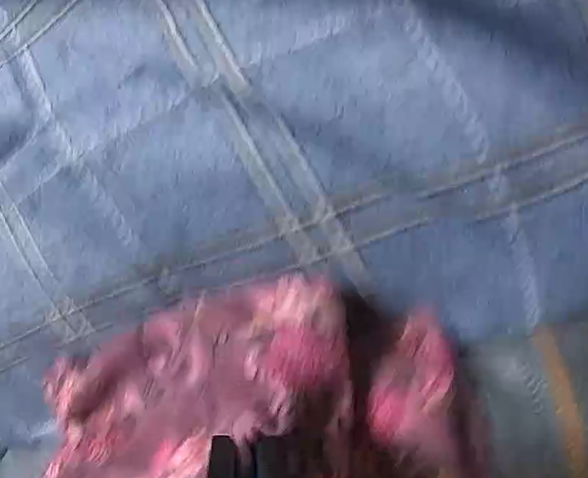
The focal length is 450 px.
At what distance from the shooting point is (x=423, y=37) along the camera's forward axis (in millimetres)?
176

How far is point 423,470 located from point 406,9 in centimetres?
18.0

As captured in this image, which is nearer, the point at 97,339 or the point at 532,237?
the point at 532,237

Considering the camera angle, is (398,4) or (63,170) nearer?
(398,4)

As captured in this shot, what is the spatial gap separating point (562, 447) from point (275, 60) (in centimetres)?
18.9

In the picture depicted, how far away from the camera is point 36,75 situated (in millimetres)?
203

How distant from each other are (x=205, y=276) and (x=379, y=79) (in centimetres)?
13.0

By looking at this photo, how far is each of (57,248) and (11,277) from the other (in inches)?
1.95

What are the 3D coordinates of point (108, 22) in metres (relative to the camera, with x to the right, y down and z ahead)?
(-0.085, -0.111, 0.189)

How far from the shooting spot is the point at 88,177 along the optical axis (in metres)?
0.220

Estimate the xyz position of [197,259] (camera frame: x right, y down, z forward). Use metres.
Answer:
(-0.049, 0.010, 0.228)

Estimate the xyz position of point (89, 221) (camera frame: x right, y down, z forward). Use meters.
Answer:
(-0.111, -0.013, 0.230)

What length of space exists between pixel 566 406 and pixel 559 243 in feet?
0.275

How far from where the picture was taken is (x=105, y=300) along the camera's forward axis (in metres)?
0.245

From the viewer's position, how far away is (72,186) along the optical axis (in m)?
0.223

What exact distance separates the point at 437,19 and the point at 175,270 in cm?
18.0

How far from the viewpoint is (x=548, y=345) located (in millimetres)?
161

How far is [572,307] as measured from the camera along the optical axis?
17.9 centimetres

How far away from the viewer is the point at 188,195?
0.711 feet

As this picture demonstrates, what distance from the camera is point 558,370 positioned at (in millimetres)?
149
